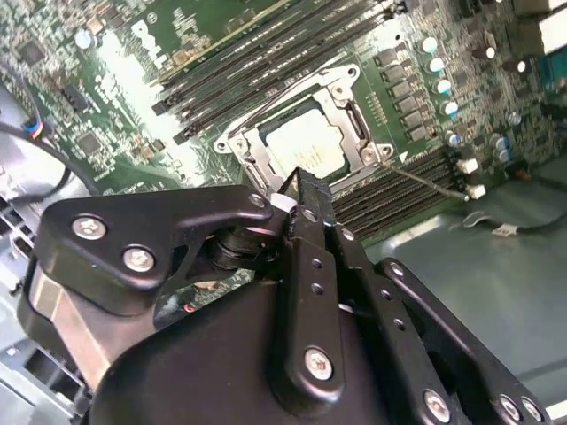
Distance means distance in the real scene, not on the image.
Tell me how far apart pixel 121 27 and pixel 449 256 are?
24.6cm

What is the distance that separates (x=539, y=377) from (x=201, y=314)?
0.14 meters

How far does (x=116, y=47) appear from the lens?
8.20 inches

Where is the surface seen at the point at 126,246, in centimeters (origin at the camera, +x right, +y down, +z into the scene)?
(-3.2, 0.8, 7.3)

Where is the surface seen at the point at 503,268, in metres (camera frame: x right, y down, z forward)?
(0.126, 0.033, 0.197)

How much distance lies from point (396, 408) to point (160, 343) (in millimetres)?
47

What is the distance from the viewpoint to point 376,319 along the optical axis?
86mm

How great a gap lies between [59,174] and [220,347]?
0.809 ft

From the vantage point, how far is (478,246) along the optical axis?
0.22 metres

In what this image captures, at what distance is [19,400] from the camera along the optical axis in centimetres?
21.6

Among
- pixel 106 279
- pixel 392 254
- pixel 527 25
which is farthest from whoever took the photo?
pixel 392 254

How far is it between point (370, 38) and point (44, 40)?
19.4 centimetres

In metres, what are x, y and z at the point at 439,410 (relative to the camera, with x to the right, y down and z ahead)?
(0.030, 0.038, 0.065)

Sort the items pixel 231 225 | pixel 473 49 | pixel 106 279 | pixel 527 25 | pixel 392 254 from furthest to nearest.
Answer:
pixel 392 254, pixel 473 49, pixel 527 25, pixel 231 225, pixel 106 279

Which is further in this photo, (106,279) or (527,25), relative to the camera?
(527,25)

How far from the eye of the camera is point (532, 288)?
0.581ft

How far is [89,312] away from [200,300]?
8.95 inches

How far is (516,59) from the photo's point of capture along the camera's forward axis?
8.25 inches

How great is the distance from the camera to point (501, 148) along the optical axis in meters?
0.23

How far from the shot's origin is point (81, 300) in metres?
0.07

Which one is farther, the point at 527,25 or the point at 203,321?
the point at 527,25

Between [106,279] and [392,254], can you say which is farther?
[392,254]

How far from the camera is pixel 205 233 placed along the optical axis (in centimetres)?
9.9
